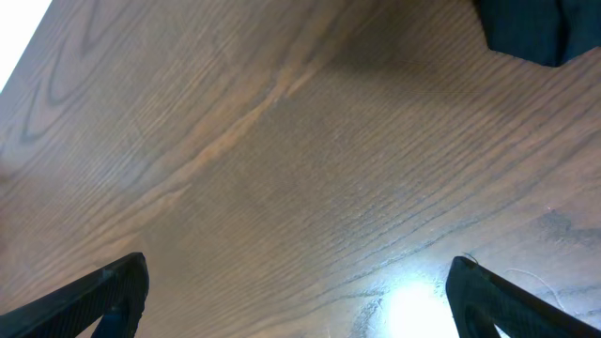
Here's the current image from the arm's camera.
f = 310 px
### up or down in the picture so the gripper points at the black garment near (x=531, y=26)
Up

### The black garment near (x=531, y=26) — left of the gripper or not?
No

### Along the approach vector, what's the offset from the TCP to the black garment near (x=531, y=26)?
About 13.3cm

